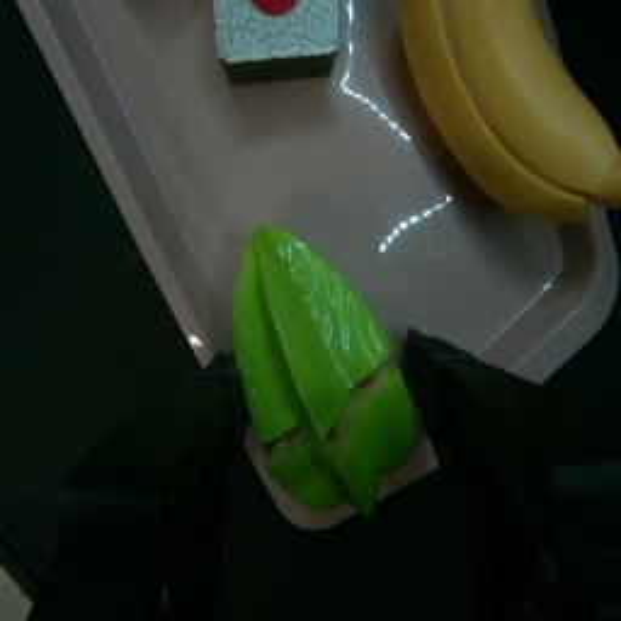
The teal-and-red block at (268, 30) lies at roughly 122 mm from the camera.
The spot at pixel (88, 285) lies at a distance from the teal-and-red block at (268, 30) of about 99 mm.
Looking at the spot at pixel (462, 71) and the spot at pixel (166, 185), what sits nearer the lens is the spot at pixel (462, 71).
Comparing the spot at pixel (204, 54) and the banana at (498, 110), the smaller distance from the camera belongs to the banana at (498, 110).
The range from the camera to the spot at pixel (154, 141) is 143 mm.
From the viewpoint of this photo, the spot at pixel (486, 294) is 153 mm away.
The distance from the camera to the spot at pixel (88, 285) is 150 mm.
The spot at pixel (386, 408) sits 122 mm from the camera.
